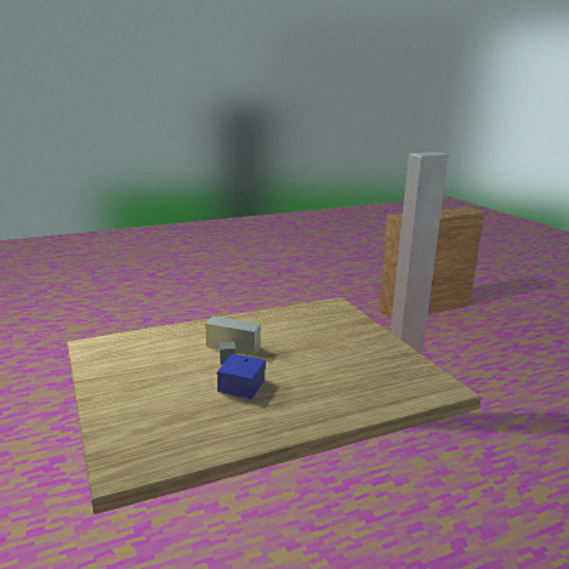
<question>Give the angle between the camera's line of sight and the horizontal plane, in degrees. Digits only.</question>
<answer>22</answer>
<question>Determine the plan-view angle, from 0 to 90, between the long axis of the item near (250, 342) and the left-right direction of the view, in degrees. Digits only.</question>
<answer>18</answer>
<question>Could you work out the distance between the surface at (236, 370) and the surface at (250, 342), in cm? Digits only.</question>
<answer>14.5</answer>
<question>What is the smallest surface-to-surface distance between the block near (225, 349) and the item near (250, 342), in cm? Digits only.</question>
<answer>1.9</answer>
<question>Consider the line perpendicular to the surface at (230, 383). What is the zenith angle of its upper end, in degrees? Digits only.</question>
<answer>90</answer>
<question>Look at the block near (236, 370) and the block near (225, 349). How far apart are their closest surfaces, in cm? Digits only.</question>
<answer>3.6</answer>
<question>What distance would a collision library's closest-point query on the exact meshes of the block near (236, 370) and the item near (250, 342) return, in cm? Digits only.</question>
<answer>8.2</answer>
